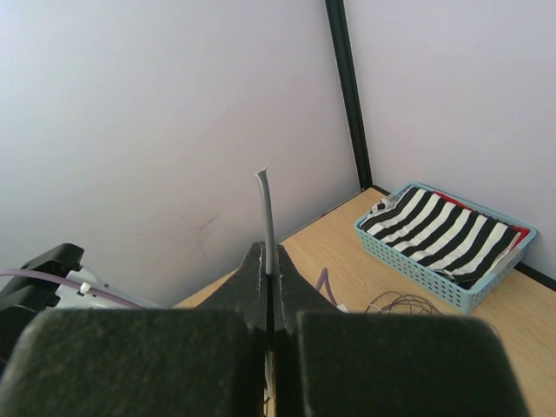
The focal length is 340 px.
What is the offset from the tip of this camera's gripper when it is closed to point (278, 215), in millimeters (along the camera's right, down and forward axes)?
(1, -3, 832)

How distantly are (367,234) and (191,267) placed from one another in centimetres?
47.2

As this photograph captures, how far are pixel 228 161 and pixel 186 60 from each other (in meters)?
0.244

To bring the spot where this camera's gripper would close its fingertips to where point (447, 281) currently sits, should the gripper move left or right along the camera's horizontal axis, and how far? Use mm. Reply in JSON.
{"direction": "right", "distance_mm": 307}

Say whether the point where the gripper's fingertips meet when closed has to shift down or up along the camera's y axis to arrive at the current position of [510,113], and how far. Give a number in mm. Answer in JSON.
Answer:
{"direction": "up", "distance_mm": 179}

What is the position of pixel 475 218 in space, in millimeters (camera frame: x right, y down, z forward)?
(403, 16, 698)

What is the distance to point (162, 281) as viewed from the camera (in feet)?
2.940

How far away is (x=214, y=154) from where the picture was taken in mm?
809

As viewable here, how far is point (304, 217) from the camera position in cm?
102.9

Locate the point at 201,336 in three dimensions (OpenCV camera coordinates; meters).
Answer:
(-0.008, 0.012, 0.032)

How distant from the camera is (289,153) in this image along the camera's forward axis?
90.7 cm

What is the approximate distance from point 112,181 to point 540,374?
854mm

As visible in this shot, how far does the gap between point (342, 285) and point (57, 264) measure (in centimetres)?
57.0

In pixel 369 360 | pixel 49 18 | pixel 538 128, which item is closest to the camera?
pixel 369 360

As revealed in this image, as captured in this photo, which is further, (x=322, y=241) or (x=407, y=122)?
(x=322, y=241)

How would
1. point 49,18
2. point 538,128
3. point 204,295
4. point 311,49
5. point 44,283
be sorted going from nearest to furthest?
point 44,283 < point 538,128 < point 49,18 < point 311,49 < point 204,295

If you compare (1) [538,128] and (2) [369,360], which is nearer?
(2) [369,360]

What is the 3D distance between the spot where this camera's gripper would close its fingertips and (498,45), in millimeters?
573

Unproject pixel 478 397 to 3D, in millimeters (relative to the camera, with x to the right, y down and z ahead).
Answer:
(17, 16, 30)

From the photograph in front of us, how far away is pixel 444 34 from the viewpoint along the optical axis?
587mm

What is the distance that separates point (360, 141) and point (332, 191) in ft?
0.556

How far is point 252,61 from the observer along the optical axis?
2.478ft

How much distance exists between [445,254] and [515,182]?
18.4 centimetres

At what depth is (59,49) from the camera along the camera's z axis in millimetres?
591

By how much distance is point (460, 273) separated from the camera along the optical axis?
2.071 ft

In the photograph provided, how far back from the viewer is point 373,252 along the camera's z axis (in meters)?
0.792

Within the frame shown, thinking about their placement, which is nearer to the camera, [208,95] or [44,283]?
[44,283]
